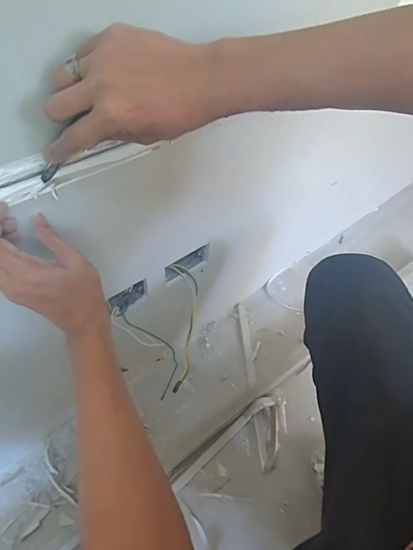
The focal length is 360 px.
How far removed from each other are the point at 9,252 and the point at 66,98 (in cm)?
14.8

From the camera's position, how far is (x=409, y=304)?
49.7cm

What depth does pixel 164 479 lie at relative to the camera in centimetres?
33.1

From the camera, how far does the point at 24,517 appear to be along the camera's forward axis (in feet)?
2.140

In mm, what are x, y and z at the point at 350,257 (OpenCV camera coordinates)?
(221, -27, 549)

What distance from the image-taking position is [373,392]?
0.489m

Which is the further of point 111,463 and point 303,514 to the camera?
point 303,514

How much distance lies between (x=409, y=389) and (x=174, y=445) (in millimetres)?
430

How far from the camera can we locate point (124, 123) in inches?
11.58

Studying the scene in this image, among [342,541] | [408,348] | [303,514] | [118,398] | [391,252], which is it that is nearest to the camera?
[118,398]

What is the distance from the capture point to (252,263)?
0.983 m

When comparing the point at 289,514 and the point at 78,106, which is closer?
the point at 78,106

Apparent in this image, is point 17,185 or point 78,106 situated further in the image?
point 17,185

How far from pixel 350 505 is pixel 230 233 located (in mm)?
619

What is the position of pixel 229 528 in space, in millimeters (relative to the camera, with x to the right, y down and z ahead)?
(44, 473, 665)

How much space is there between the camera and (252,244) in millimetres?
946

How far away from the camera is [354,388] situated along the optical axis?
502 mm

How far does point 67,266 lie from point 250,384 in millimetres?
583

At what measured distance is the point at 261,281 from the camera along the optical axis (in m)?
1.019

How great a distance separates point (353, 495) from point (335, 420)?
8.9cm

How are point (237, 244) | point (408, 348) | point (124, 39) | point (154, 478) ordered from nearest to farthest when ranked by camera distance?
point (124, 39) < point (154, 478) < point (408, 348) < point (237, 244)

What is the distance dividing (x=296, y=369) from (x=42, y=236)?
0.671m

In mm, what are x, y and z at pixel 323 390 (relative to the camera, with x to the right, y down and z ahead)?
(169, 169, 518)
